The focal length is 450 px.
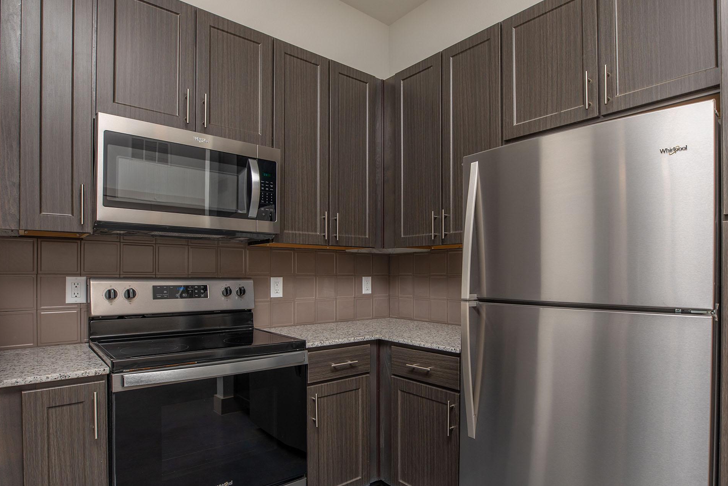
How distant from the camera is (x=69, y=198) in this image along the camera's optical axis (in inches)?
70.0

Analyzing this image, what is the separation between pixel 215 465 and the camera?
1.74 m

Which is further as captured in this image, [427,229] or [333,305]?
[333,305]

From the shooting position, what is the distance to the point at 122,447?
1552 mm

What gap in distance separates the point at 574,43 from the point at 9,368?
2347 mm

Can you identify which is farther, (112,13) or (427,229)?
(427,229)

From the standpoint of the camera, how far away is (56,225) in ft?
5.75

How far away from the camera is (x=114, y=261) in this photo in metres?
2.11

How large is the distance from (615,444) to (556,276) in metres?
0.52

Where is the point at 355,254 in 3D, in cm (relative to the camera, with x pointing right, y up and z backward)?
(-5, -8, -293)

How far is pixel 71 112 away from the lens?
5.87 feet

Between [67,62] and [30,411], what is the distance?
4.07 feet

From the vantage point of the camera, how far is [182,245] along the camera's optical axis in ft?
7.44

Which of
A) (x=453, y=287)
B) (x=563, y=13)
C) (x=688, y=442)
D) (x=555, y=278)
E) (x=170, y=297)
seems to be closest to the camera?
(x=688, y=442)

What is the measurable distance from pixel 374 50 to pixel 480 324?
2.38m

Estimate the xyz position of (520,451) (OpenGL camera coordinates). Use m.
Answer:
(0.53, -0.71, -1.45)

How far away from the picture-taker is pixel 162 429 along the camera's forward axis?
5.32 ft

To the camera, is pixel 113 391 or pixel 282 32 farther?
pixel 282 32

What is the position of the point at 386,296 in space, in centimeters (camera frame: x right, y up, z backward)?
(17, -38, -309)

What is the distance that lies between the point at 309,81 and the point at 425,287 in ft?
4.52

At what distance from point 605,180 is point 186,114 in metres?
1.70

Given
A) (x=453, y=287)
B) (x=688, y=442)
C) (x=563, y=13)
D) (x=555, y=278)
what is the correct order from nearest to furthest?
(x=688, y=442)
(x=555, y=278)
(x=563, y=13)
(x=453, y=287)

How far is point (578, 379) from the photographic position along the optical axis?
4.29ft
